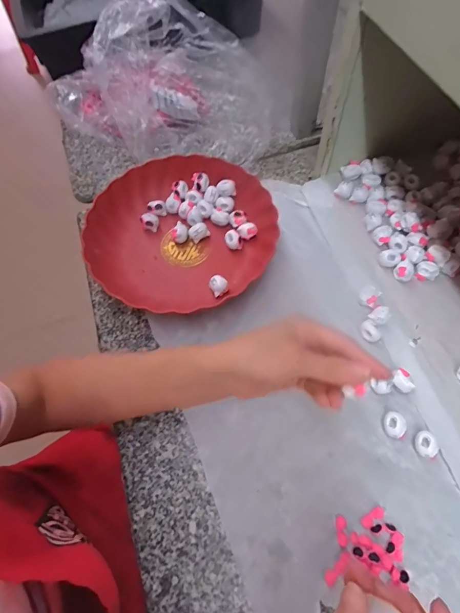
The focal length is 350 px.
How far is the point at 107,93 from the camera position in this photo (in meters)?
0.487

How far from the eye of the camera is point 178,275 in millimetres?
468

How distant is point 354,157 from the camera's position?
1.634 feet

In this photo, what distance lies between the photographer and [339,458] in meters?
0.360

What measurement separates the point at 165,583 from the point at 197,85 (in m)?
0.654

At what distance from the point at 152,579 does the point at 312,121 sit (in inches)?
24.38

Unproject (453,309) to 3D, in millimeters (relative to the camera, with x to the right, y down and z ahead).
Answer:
(258, 3, 404)

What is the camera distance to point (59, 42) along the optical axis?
58.6 cm

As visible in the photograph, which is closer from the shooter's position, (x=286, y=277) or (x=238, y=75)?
(x=286, y=277)

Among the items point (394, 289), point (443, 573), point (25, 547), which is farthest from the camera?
point (394, 289)

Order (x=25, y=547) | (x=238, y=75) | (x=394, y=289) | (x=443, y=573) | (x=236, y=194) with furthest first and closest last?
(x=238, y=75) > (x=236, y=194) > (x=394, y=289) > (x=443, y=573) > (x=25, y=547)

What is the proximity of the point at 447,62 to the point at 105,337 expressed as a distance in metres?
0.418

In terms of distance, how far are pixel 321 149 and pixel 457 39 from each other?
22.9 cm

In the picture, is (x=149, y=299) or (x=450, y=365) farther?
(x=149, y=299)

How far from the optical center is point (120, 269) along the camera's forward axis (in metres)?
0.459

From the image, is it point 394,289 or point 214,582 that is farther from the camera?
point 394,289

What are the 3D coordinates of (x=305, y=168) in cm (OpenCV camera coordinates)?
(11.7, -21.7, 54.9)

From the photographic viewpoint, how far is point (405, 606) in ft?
0.759

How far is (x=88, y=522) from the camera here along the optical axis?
1.201ft

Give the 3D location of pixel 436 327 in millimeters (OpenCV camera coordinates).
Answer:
(236, 24, 400)

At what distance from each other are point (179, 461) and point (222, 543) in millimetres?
85

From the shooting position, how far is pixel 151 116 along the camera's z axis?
0.537 meters

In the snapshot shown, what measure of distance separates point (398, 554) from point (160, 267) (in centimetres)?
40.2
